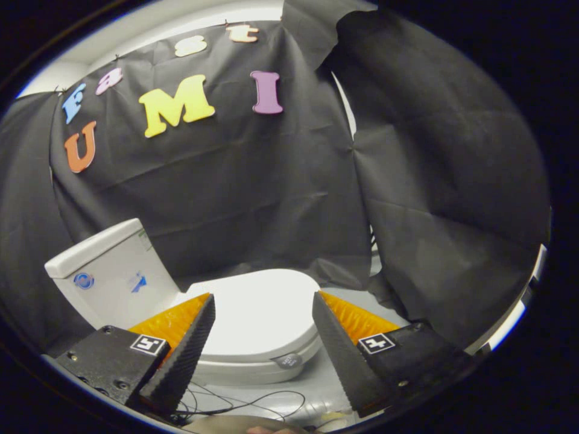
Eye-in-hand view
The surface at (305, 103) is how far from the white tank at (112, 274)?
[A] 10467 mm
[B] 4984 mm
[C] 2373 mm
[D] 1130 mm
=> D
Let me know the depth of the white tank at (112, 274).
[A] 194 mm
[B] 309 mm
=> B
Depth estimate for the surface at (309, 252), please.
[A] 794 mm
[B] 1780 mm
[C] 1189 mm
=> C
